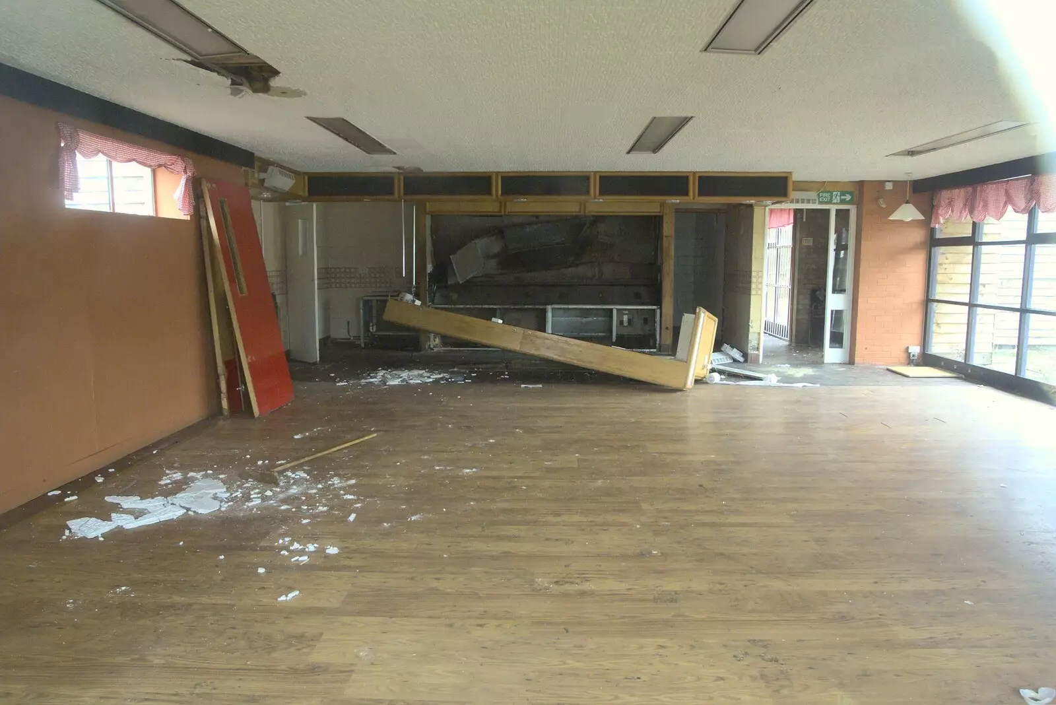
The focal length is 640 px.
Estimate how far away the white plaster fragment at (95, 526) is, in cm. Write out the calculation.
Edge pixels: (67, 527), (117, 527)
Real size ≈ 23.9 cm
Apparent size = 117 − 67 = 50 px
Depth = focal length × real size / apparent size = 640 × 23.9 / 50 = 305.9 cm
